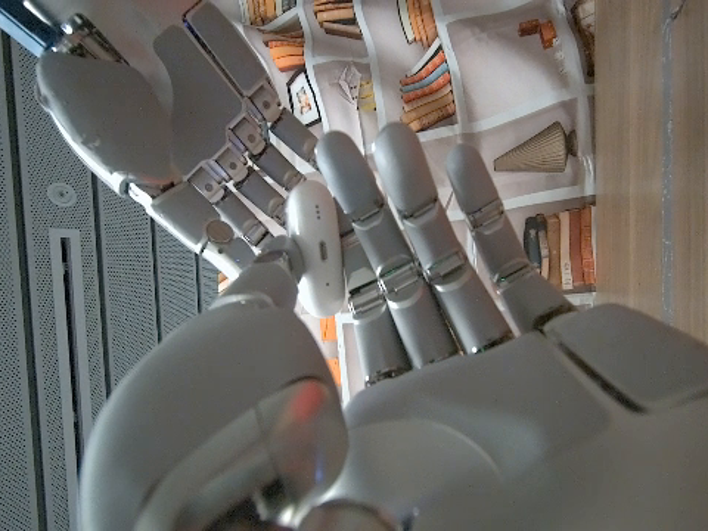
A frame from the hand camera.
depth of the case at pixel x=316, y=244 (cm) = 12.0
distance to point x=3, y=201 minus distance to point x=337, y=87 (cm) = 38.3
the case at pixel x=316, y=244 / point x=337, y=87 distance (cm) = 67.2
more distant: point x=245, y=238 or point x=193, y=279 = point x=193, y=279
